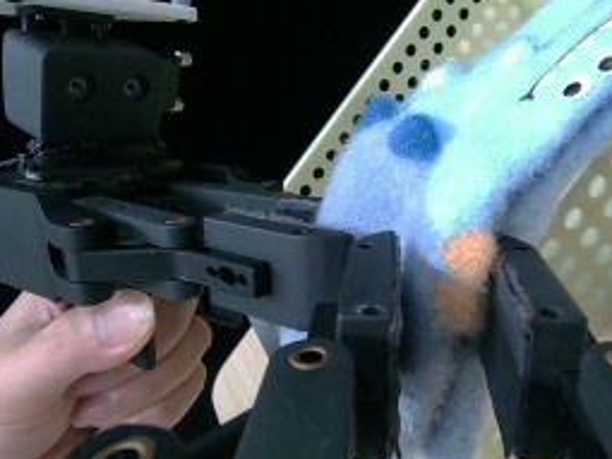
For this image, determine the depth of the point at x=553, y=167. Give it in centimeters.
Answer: 8.1 cm
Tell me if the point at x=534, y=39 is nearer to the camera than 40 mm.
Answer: no
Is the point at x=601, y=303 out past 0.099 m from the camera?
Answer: yes
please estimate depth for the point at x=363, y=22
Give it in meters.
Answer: 0.910 m
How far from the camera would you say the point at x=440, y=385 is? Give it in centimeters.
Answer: 9.0 cm
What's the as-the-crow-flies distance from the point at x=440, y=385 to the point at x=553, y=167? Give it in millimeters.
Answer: 43 mm
